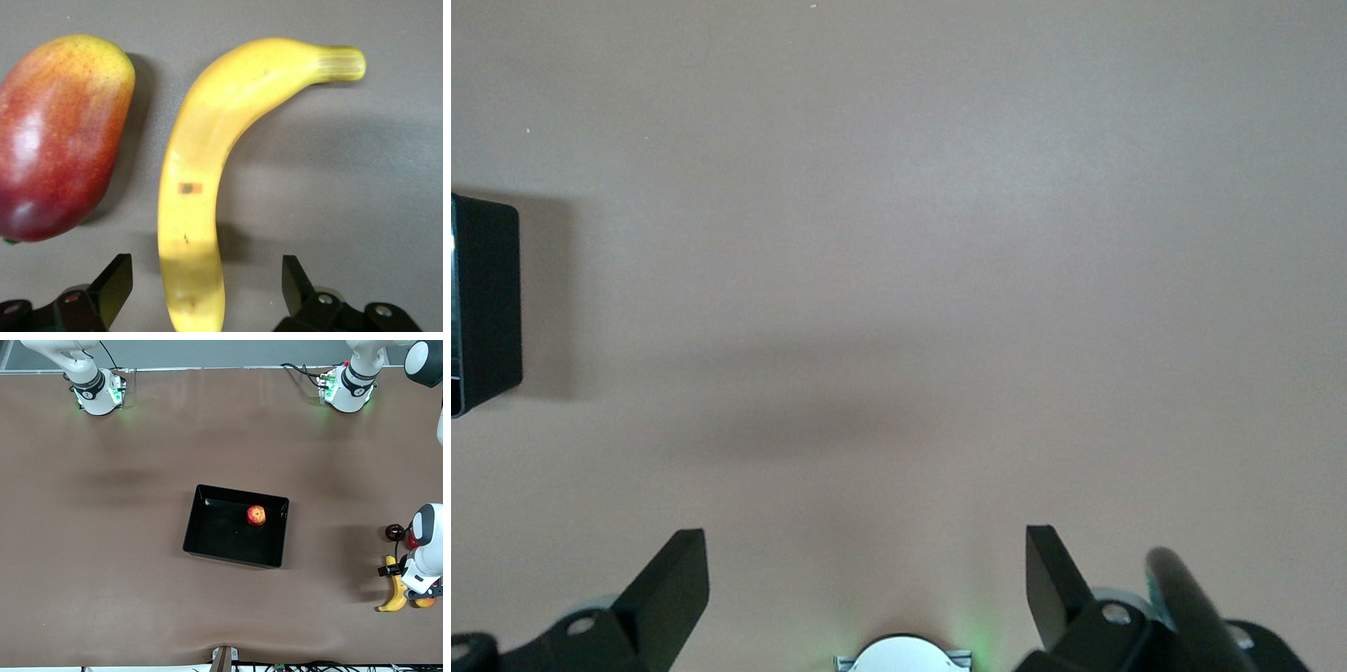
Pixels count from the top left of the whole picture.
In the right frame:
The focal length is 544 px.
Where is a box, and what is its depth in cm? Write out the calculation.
Location: (482, 301)
Edges: (487, 202), (487, 401)
Size in the image = 401 - 202 = 199 px
Actual size ~ 22.2 cm
Distance = focal length * actual size / size in the image = 544 * 22.2 / 199 = 60.7 cm
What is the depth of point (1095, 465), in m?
0.680
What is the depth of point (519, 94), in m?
0.621
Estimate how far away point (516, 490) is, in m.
0.711
